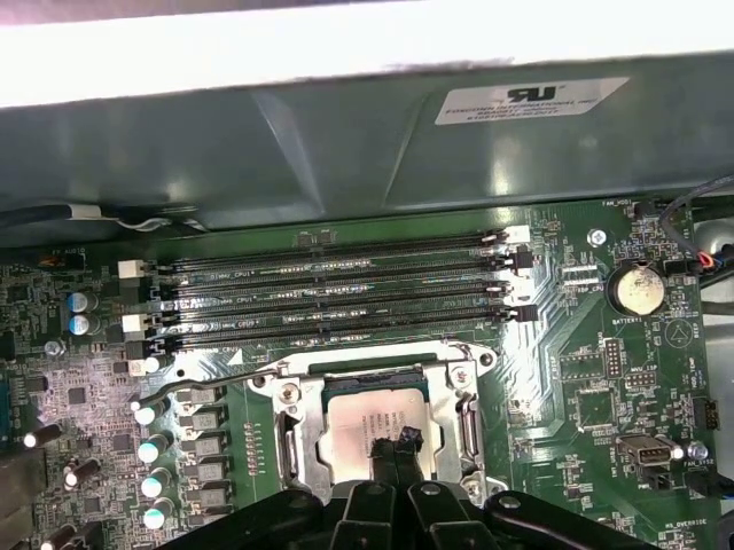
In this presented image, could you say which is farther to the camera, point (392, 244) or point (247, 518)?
point (392, 244)

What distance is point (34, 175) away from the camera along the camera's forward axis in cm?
10.7

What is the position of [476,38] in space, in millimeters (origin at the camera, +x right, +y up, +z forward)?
(16, 34, 64)

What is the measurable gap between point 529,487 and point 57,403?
201 millimetres

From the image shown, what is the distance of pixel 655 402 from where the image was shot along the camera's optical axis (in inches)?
7.65

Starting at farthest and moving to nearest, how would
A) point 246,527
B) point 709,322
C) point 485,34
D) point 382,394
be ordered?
point 709,322 → point 382,394 → point 246,527 → point 485,34

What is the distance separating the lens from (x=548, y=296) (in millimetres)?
193

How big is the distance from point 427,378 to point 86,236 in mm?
147

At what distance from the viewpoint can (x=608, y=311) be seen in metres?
0.19

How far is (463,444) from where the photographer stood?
186mm

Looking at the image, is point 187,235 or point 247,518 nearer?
point 247,518

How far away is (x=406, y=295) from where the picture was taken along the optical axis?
189mm

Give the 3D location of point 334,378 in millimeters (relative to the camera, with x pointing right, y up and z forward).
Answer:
(-13, -39, 184)

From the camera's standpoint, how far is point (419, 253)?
18.9cm

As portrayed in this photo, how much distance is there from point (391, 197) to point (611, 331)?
115 millimetres

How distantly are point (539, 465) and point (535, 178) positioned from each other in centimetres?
12.3

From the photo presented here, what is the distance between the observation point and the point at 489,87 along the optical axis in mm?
74

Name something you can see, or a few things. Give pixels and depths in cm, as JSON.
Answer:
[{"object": "motherboard", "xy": [585, 391], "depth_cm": 19.3}, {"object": "coin cell battery", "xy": [633, 290], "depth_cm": 18.8}, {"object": "cpu", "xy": [358, 416], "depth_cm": 18.2}]
